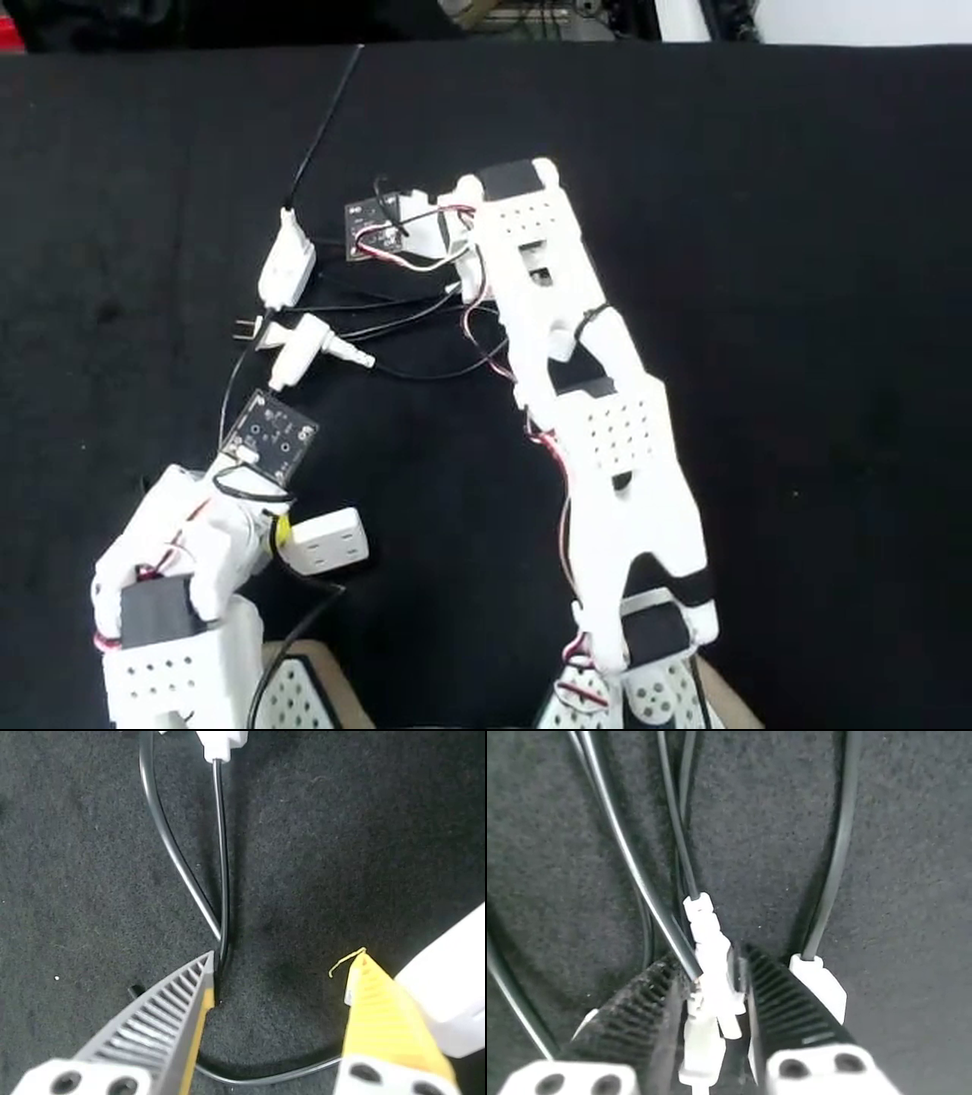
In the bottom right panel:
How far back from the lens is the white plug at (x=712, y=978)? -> Around 120 mm
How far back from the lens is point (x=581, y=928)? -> Around 117 mm
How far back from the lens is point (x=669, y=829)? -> Around 108 mm
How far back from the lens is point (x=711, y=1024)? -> Around 129 mm
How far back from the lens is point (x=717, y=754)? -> Around 100 mm
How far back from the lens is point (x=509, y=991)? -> Around 118 mm
